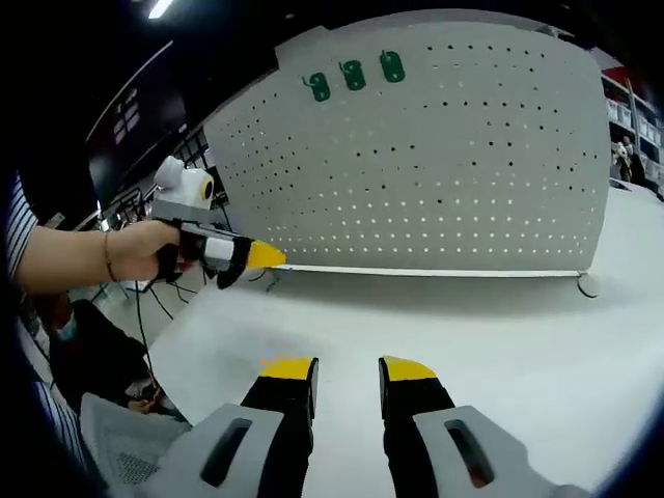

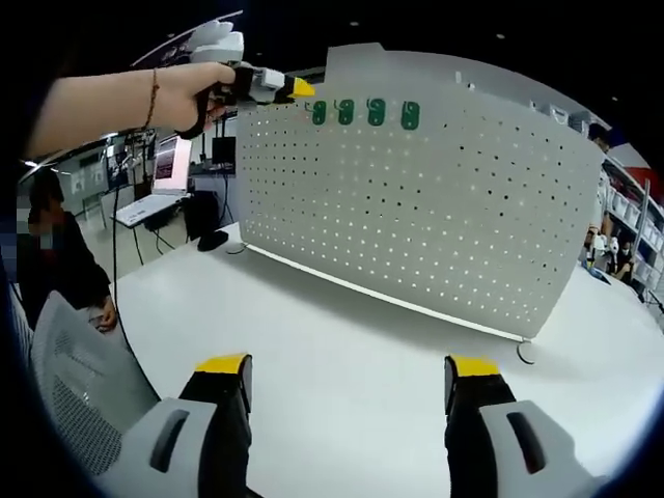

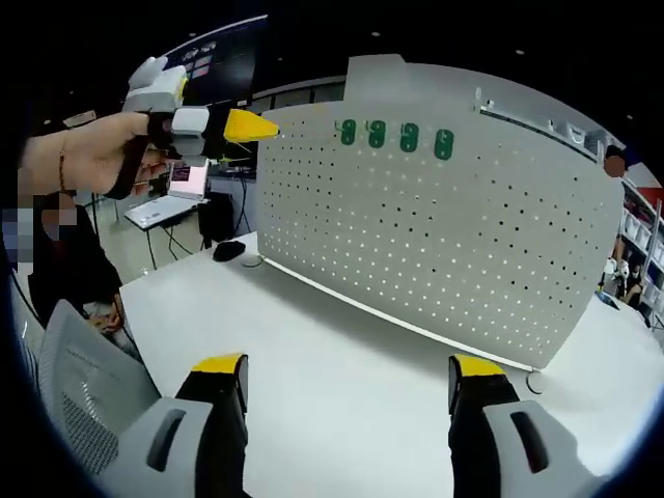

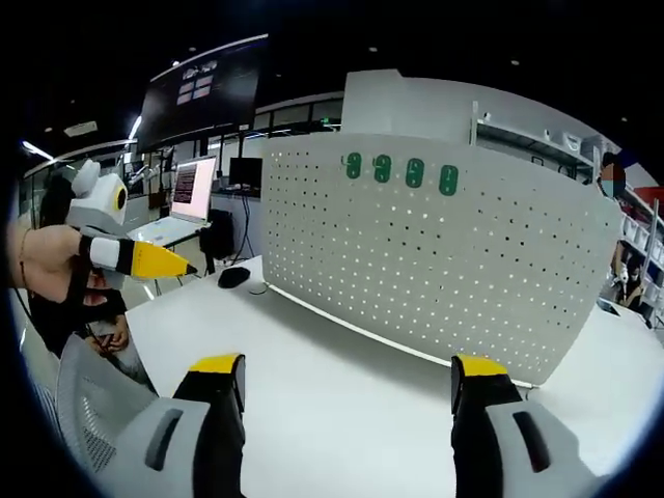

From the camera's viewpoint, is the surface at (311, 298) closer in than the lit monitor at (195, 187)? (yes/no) Yes
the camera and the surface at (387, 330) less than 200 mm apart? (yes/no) No
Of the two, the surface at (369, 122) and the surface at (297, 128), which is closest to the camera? surface at (369, 122)
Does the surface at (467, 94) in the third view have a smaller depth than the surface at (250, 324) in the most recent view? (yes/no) No
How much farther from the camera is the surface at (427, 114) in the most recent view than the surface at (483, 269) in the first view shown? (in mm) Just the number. 1919
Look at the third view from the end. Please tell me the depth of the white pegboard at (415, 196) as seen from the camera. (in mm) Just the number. 303
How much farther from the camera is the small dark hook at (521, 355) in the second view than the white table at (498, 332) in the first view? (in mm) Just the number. 45
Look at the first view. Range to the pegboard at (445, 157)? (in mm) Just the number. 234
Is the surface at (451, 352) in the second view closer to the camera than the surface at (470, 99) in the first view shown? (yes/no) No
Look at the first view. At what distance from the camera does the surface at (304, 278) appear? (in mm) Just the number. 438
